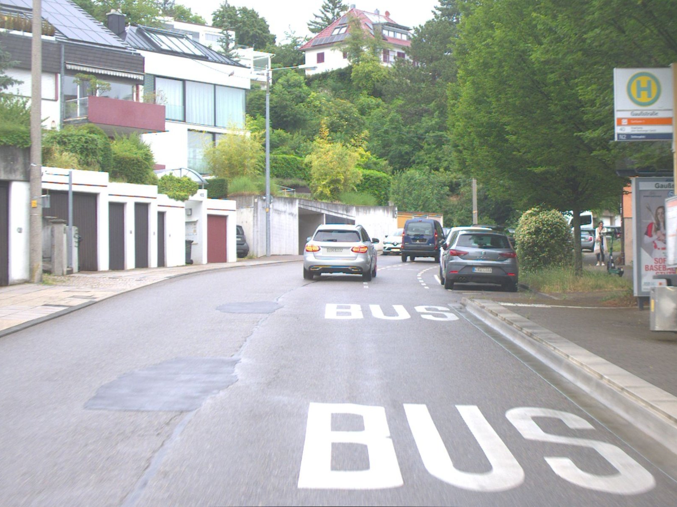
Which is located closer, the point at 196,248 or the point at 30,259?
the point at 30,259

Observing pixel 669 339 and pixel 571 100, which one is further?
pixel 571 100

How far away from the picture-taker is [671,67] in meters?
18.1

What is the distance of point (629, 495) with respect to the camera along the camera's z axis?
8.56m

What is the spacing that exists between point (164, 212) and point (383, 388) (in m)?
36.6

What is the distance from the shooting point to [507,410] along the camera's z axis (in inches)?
484

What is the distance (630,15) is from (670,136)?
6.06 ft

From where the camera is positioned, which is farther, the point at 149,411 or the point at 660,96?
the point at 660,96

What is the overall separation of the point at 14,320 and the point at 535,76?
33.9 ft

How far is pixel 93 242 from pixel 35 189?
20.4ft

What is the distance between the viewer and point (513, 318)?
21654 mm

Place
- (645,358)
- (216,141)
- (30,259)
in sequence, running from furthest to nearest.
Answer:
(216,141)
(30,259)
(645,358)

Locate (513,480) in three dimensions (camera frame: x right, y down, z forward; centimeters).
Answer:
(108, 139, 893)

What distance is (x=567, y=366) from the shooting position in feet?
51.7

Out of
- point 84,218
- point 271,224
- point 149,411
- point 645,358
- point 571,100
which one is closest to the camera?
point 149,411

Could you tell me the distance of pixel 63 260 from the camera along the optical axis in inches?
1421

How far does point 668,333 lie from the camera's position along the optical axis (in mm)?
18926

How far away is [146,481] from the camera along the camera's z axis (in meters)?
8.61

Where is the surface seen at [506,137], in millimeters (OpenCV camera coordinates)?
(3947, -2698, 34019)

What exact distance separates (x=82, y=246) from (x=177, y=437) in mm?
27756

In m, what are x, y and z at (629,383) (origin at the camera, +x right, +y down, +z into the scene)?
(2.59, 1.14, 12.89)

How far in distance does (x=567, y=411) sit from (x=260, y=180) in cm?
5612

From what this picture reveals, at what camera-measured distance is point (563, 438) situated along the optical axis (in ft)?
35.2
